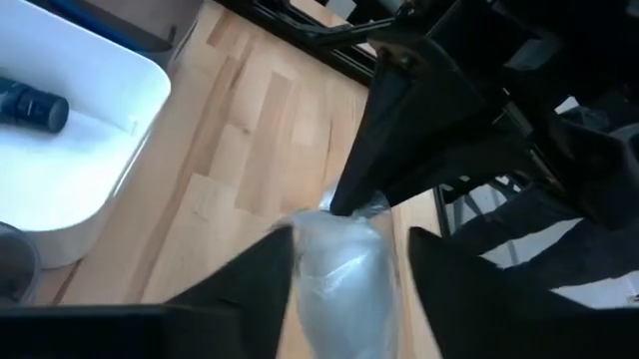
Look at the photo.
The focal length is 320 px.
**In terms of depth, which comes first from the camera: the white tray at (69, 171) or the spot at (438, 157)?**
It's the spot at (438, 157).

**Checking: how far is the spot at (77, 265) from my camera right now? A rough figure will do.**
I'd estimate 21 centimeters.

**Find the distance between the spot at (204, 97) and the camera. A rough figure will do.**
The spot at (204, 97) sits about 35 centimeters away.

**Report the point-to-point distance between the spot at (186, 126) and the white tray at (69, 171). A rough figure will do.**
My estimate is 11 centimeters.

